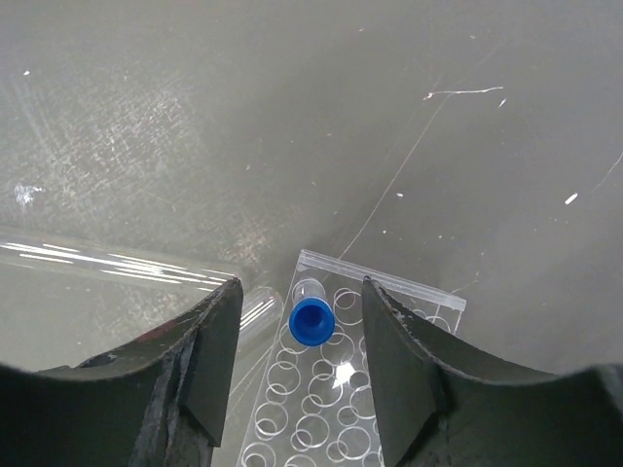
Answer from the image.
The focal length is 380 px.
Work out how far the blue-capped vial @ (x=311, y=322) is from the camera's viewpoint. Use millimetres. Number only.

115

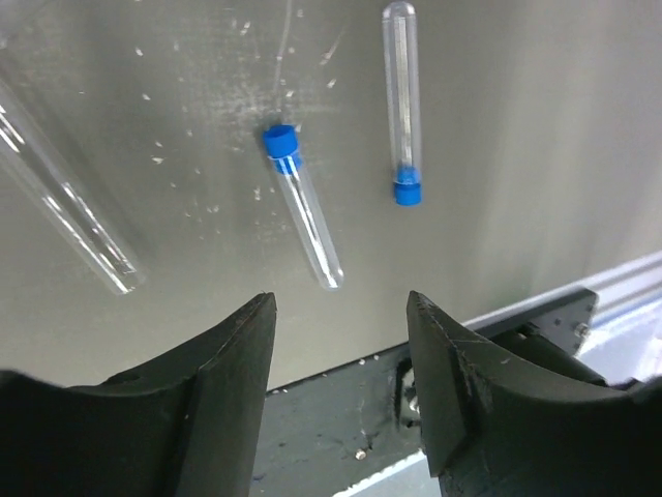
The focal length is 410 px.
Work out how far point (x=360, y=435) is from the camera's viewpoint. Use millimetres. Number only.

274

